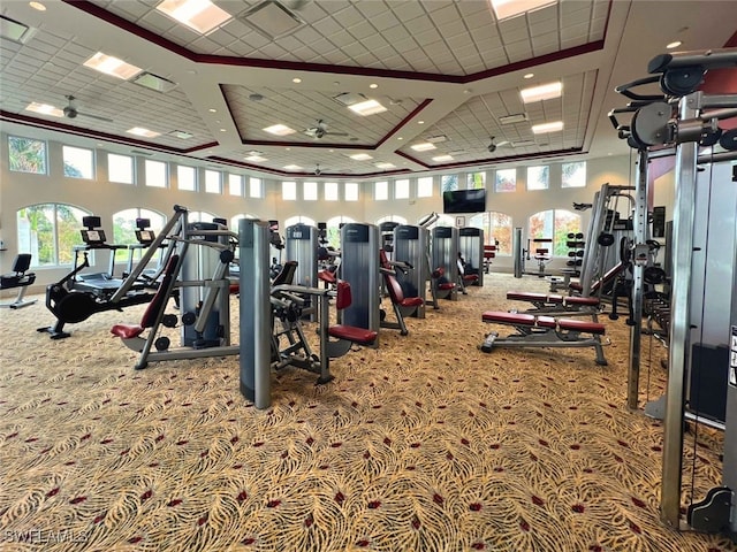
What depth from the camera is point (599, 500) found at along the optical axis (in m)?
1.86

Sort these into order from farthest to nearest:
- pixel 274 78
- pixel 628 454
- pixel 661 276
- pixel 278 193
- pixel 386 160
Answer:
pixel 278 193
pixel 386 160
pixel 274 78
pixel 661 276
pixel 628 454

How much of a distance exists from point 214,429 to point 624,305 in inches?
282

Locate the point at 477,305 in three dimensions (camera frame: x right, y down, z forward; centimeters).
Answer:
(207, 56, 714)

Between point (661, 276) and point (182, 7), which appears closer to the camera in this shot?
point (661, 276)

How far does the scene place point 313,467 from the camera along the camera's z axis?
83.7 inches

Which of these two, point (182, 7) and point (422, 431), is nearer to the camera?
point (422, 431)

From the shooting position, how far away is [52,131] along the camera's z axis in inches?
338

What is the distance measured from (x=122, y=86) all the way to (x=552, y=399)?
792 cm

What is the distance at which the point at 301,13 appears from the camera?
14.3 feet

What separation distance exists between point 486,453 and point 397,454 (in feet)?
1.75

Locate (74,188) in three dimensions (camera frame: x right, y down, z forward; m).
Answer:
(-7.66, -2.29, 9.77)

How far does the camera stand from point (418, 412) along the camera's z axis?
110 inches

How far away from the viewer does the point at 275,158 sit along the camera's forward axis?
40.3 feet

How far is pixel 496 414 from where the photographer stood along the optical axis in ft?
9.02

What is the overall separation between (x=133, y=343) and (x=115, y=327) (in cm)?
22

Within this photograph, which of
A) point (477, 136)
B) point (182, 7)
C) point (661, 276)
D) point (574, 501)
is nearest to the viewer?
point (574, 501)

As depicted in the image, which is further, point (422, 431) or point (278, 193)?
point (278, 193)

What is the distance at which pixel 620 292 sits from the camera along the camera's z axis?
230 inches

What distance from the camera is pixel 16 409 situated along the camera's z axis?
2.80 m

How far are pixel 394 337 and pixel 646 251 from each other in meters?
2.94

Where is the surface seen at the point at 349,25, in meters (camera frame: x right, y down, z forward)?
(-0.24, -3.12, 4.67)

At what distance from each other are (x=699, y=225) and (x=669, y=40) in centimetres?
353
